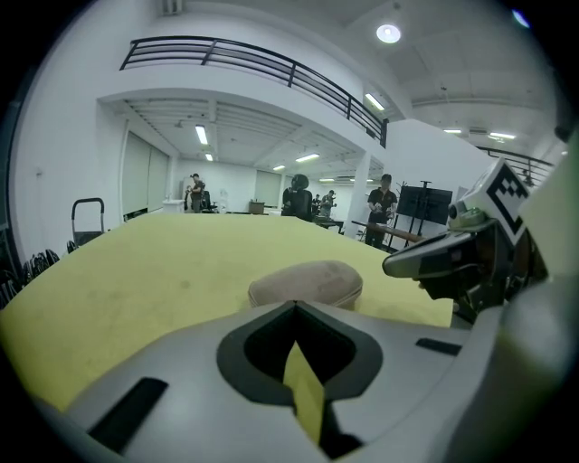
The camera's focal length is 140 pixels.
Camera-to-surface at [222, 259] range?
Answer: 0.28 m.
What's the depth to the surface at [270, 155]?
Answer: 4.48 m.
From where this photo was taken, how far away is the surface at [338, 127]?
Answer: 2.26 m.
